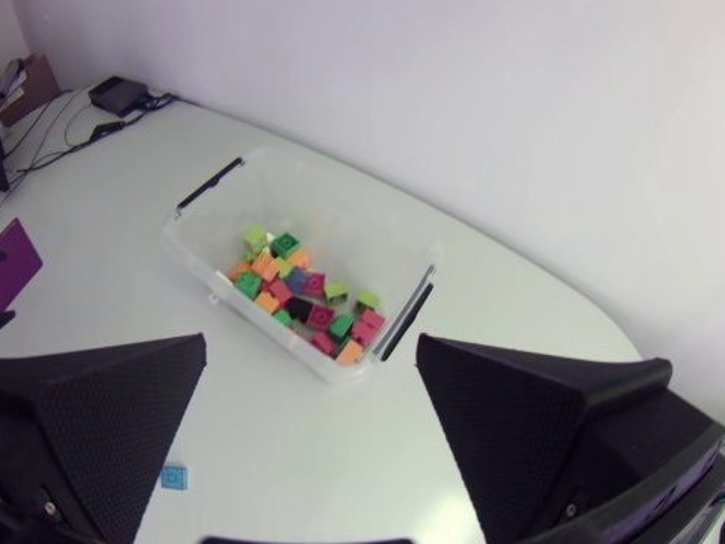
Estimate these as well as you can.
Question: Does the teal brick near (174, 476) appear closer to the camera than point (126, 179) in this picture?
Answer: Yes

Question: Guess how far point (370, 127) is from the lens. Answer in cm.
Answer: 60

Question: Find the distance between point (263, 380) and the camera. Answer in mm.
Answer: 443

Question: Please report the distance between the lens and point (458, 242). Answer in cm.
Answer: 61

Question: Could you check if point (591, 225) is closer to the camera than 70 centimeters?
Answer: Yes

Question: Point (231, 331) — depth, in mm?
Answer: 473

